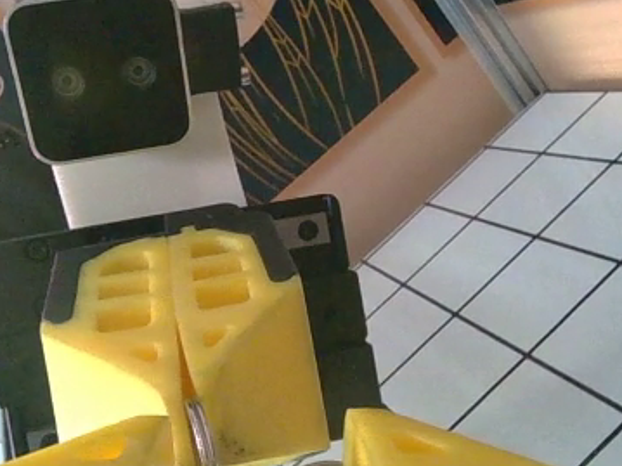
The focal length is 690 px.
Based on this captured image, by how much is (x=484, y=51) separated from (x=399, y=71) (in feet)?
0.36

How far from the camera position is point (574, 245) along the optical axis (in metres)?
0.58

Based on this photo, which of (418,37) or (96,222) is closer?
(96,222)

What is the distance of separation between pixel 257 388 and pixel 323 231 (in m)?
0.09

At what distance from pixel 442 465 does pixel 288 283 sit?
0.06 metres

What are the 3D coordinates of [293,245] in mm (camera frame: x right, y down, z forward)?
(-5, 3, 194)

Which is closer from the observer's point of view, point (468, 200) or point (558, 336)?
point (558, 336)

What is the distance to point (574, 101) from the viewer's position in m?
0.77

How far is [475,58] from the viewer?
2.835ft

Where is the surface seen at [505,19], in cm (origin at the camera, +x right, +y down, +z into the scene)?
(23.2, -25.7, 83.3)

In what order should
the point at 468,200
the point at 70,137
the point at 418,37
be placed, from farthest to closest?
the point at 418,37, the point at 468,200, the point at 70,137

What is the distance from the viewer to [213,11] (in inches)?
6.86

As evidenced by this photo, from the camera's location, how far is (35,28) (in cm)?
15.4

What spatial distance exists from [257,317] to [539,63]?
81.1 centimetres

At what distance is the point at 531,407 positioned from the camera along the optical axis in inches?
18.96

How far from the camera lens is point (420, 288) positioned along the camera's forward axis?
26.78 inches

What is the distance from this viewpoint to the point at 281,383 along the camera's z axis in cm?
12.1
